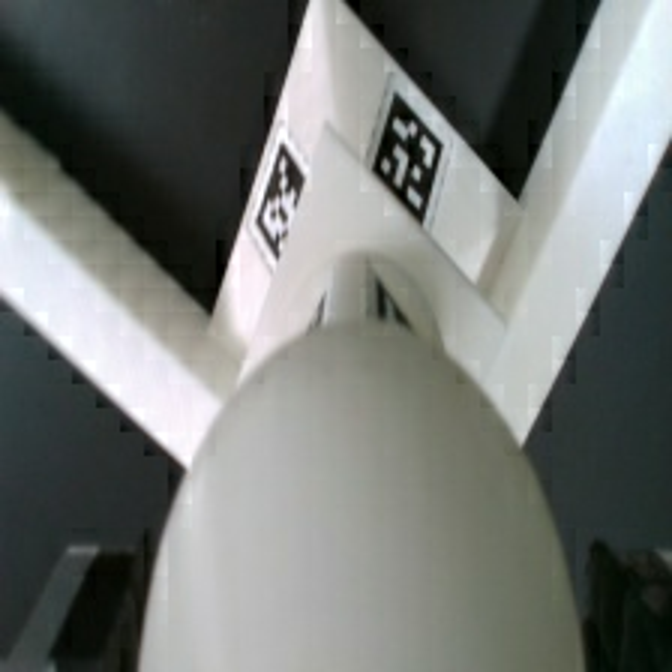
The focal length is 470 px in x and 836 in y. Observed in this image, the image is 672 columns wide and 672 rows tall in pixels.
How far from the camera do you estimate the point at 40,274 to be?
0.161 metres

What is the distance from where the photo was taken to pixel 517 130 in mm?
176

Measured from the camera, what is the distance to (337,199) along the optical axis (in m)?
0.119

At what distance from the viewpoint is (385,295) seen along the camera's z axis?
0.298 ft

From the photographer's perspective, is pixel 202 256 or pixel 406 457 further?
pixel 202 256

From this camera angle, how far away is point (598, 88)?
0.498ft

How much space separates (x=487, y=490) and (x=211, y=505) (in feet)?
0.115

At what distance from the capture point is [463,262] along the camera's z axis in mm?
168

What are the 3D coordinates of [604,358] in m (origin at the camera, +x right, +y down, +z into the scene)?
(0.108, 0.006, 0.194)

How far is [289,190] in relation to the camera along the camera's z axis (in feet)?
0.544

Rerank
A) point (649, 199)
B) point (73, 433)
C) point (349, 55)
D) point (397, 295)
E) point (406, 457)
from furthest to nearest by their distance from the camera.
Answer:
point (73, 433) → point (649, 199) → point (349, 55) → point (397, 295) → point (406, 457)

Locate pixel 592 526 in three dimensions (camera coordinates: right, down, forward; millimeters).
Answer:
(111, 49, 210)

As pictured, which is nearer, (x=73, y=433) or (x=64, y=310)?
(x=64, y=310)

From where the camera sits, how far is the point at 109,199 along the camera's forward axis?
0.187 m

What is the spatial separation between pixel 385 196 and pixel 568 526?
5.70 inches

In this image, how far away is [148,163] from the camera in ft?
0.602

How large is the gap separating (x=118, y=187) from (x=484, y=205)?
0.456 ft

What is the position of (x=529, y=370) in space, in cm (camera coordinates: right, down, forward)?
(6.4, 0.8, 16.2)

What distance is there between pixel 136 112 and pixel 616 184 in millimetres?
167

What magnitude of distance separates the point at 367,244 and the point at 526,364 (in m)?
0.072

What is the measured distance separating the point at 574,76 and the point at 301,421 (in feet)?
0.492

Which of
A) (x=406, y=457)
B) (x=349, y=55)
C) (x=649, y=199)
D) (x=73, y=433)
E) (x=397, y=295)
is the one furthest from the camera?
(x=73, y=433)

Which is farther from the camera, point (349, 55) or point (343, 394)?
point (349, 55)
